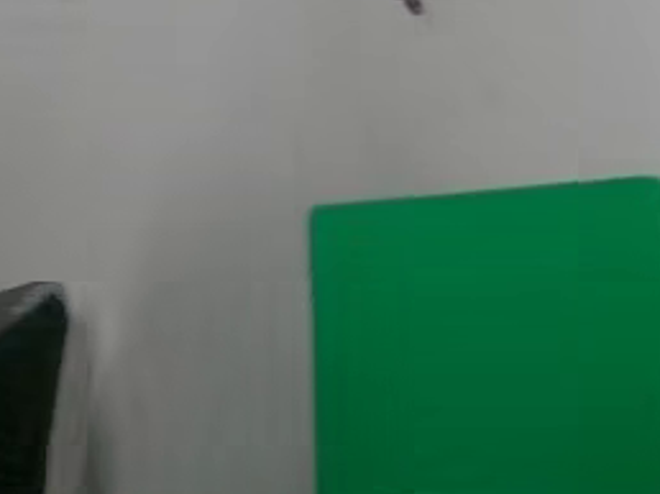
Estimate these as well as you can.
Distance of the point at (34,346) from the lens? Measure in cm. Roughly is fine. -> 9cm.
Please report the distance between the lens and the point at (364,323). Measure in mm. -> 80mm.
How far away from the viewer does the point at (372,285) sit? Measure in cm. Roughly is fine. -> 8cm.
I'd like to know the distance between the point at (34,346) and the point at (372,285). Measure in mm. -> 30mm.
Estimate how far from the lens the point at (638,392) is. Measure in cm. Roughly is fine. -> 8cm.
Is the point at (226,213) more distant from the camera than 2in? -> Yes.
